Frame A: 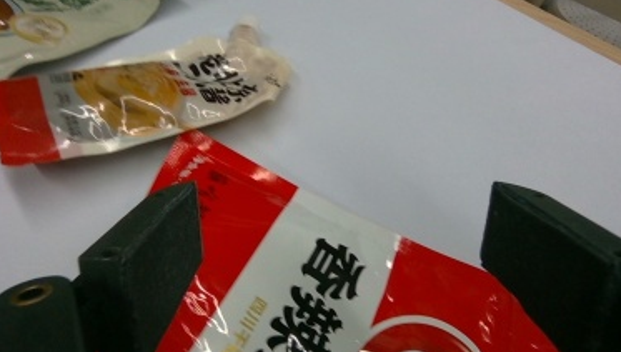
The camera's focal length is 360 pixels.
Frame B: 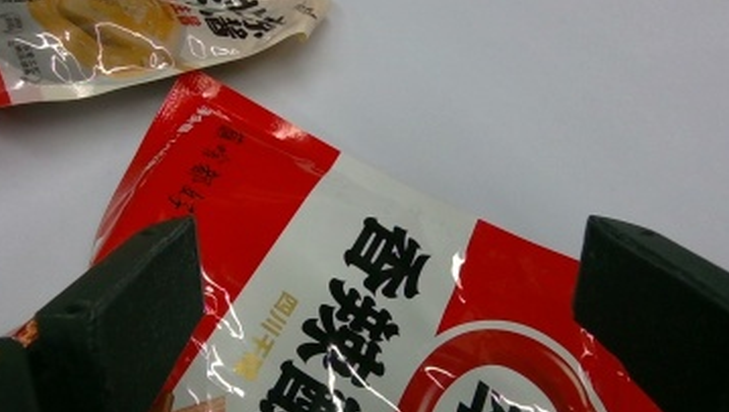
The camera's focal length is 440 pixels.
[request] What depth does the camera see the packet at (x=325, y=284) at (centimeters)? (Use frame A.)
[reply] 15.6
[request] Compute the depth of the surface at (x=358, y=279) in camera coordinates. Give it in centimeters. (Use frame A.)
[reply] 16.2
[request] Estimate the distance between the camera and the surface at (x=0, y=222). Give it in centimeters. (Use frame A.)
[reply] 16.1
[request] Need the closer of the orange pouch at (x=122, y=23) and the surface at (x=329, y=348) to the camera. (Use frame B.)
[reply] surface at (x=329, y=348)
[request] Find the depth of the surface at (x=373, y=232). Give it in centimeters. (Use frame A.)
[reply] 18.1
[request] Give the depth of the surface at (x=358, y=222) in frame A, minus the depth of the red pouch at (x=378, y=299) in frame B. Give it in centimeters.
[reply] 4.4
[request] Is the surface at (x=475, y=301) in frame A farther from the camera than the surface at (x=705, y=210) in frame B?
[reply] no
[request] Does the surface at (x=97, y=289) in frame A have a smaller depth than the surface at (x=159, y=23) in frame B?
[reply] yes
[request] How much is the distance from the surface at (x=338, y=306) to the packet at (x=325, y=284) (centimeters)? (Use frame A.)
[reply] 1.0
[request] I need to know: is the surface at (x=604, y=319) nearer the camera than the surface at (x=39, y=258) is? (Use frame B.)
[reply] yes
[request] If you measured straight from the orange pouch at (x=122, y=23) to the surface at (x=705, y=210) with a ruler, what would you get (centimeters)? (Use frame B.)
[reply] 25.0
